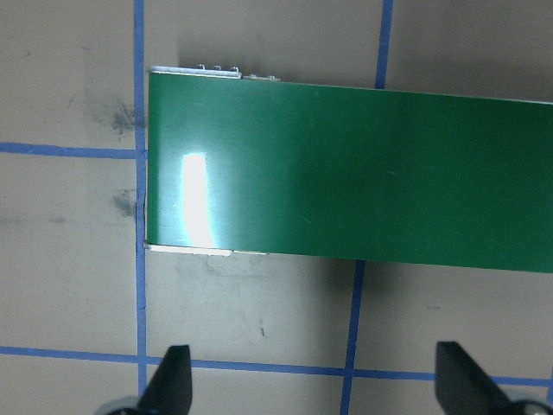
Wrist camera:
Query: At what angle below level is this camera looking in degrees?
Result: 79
